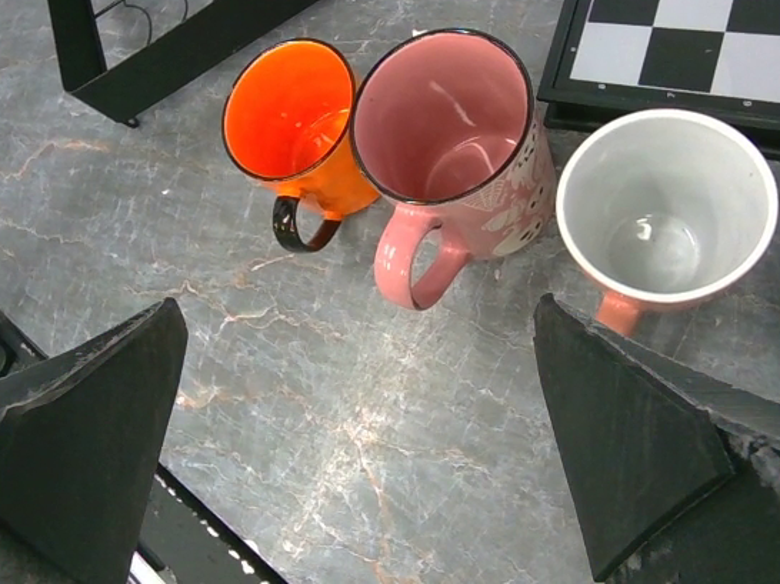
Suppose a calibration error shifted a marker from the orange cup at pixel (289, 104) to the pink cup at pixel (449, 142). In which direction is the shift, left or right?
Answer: Right.
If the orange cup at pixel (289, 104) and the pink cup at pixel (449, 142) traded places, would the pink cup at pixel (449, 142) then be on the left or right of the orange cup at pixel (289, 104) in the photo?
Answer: Left.
